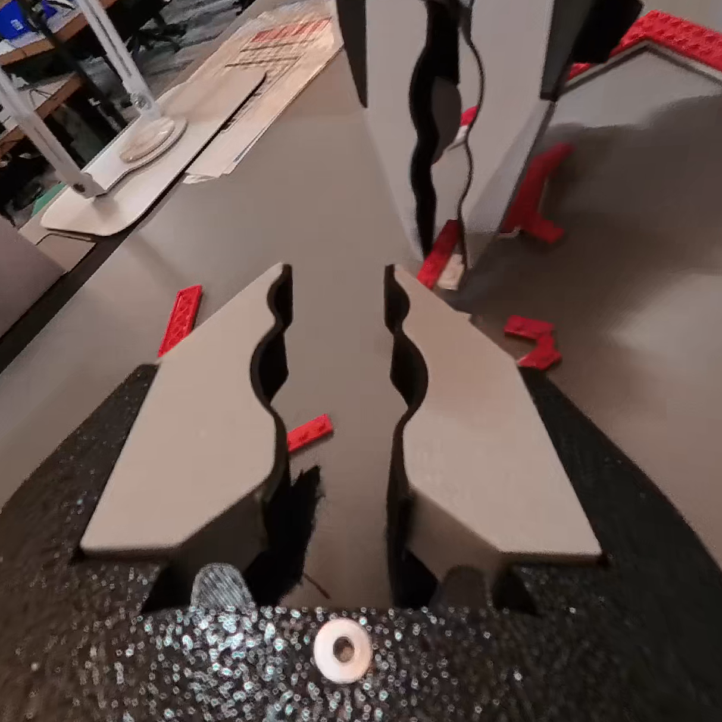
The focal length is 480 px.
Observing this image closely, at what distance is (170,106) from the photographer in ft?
1.55

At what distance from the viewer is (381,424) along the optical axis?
18.7 centimetres

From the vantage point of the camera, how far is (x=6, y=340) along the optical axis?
1.108 feet

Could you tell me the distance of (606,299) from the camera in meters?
0.18

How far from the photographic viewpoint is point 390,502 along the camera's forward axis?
0.17m

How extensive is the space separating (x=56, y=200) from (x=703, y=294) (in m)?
0.52

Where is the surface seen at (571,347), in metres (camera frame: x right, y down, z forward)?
(0.074, -0.006, 0.175)

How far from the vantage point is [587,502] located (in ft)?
0.24

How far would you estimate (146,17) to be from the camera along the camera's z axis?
58.63 inches

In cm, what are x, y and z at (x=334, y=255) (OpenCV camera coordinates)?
(-1.5, -5.8, 25.1)

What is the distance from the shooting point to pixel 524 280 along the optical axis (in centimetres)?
19.8

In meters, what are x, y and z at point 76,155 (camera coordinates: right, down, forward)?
(-0.981, -0.714, 1.539)

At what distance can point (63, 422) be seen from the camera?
261 millimetres
